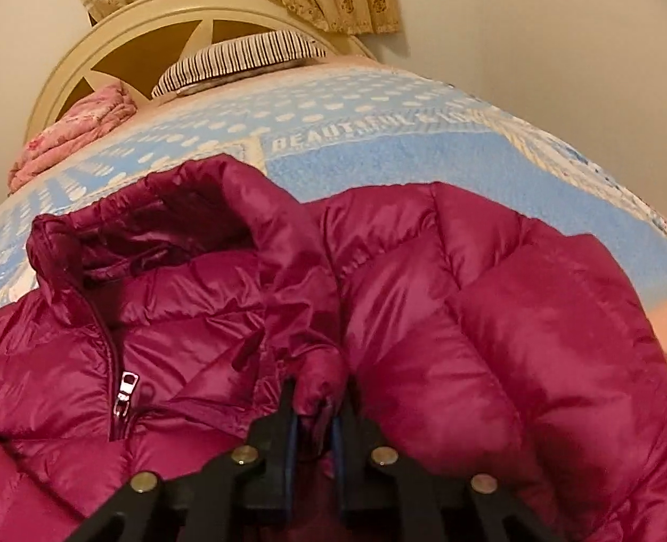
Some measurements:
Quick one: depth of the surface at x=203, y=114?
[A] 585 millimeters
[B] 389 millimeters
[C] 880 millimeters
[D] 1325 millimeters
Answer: [A] 585 millimeters
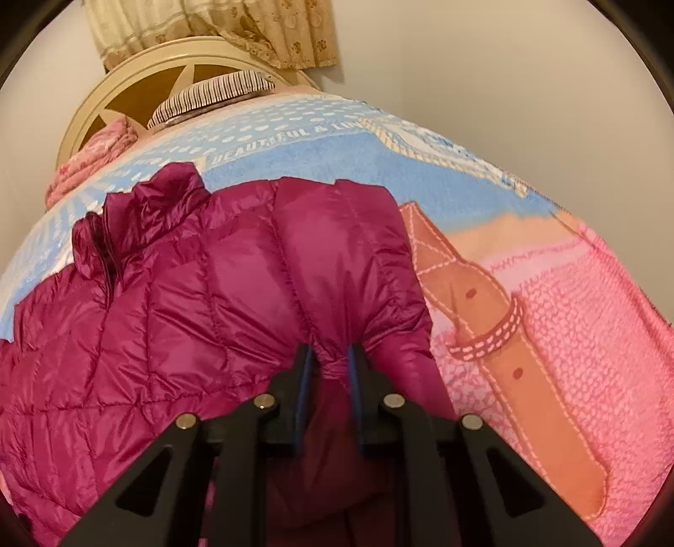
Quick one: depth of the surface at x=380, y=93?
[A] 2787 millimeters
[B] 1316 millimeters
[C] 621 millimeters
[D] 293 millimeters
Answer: [B] 1316 millimeters
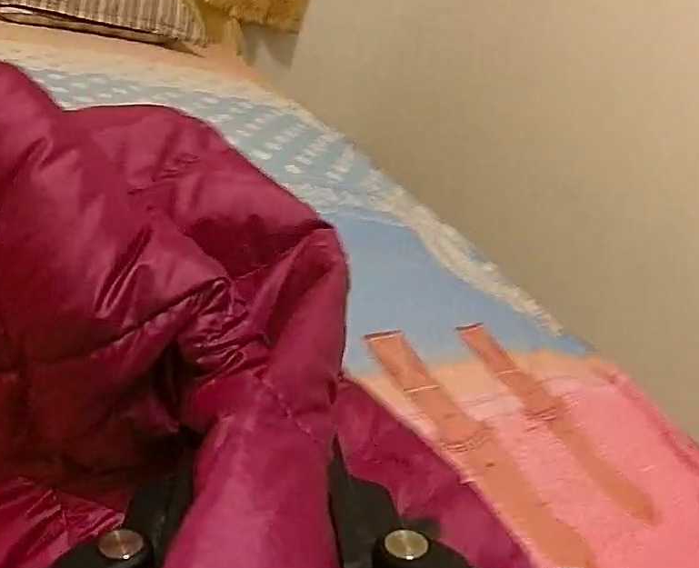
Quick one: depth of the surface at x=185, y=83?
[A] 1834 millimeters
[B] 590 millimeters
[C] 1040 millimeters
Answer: [C] 1040 millimeters
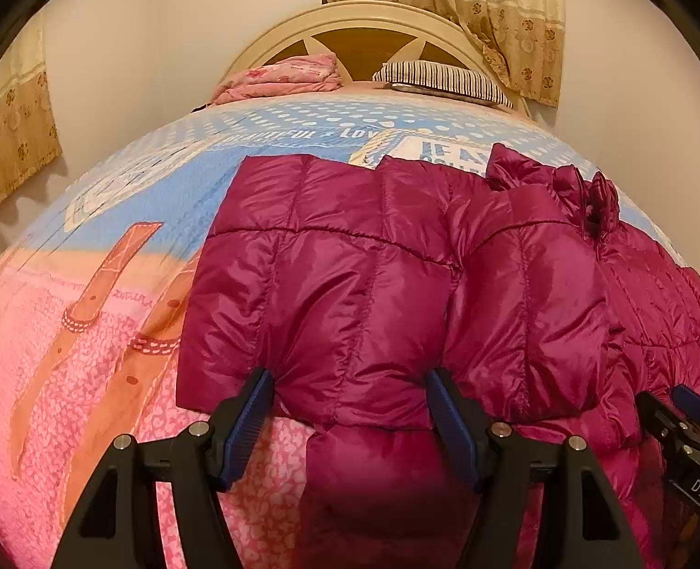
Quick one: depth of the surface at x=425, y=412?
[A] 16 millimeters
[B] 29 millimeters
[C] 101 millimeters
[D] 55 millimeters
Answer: [C] 101 millimeters
